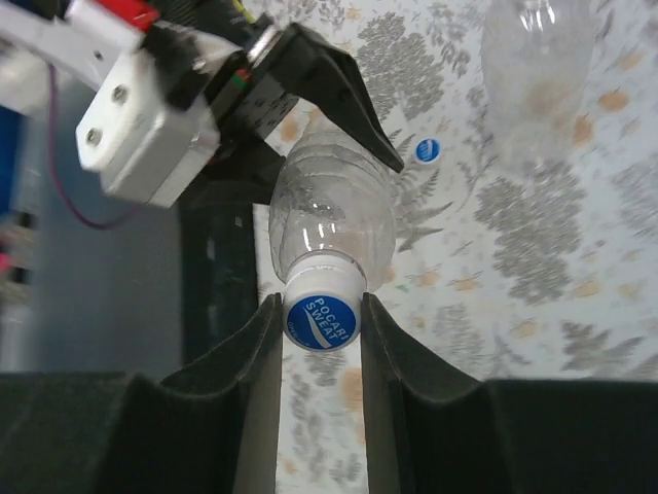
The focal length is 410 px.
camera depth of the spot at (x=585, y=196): 13 inches
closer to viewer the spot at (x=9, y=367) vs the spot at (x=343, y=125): the spot at (x=343, y=125)
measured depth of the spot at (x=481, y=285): 14 inches
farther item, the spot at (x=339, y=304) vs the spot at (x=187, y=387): the spot at (x=339, y=304)
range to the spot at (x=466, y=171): 15 inches
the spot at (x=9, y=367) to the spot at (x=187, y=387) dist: 32 inches
